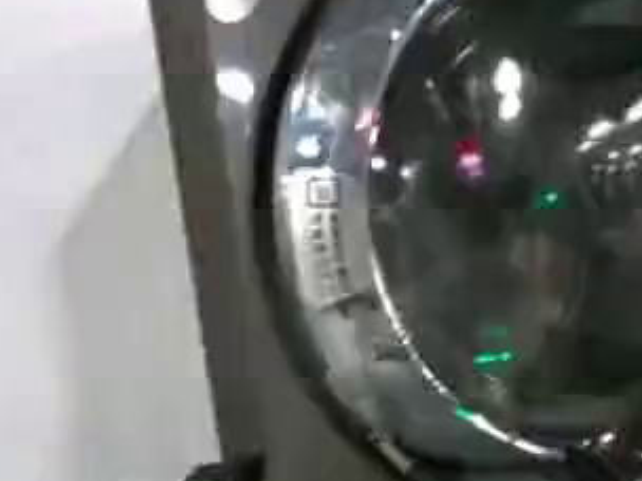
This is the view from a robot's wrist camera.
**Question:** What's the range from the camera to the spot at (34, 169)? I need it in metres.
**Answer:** About 1.384 metres from the camera.

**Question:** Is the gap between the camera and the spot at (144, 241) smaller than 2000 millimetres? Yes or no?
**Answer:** yes

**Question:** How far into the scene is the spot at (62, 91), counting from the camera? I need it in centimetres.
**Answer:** The spot at (62, 91) sits about 140.4 centimetres away.

